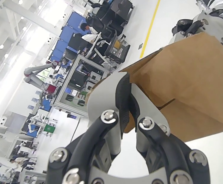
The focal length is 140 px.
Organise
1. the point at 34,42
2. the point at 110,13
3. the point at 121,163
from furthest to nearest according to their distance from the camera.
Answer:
1. the point at 34,42
2. the point at 110,13
3. the point at 121,163

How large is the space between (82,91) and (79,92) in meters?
0.30

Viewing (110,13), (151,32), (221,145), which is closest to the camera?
(221,145)

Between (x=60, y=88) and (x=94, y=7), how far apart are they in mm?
2725

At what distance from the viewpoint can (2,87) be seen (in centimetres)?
800.5

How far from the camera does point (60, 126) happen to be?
633.8cm

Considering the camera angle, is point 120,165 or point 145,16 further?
point 145,16

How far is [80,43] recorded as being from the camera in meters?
3.19

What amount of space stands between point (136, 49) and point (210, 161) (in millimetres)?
2694

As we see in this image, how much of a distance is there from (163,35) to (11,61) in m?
8.56

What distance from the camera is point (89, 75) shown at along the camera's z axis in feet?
11.11

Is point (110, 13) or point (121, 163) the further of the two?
point (110, 13)

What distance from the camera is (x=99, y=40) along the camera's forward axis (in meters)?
3.35

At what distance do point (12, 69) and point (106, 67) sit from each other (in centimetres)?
695.7

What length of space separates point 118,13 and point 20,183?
491.7 centimetres

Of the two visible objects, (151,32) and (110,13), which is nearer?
(151,32)

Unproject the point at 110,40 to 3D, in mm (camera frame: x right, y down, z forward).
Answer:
(-16, -1189, 3270)

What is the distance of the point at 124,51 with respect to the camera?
10.426 feet

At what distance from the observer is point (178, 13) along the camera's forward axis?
2051 millimetres

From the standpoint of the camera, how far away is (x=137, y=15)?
375.1cm

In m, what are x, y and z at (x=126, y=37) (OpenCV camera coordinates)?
(0.386, -1.465, 3.741)

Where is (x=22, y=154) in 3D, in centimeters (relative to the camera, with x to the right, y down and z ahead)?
(-480.6, 336.0, 814.8)

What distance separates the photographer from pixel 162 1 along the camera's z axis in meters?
2.69
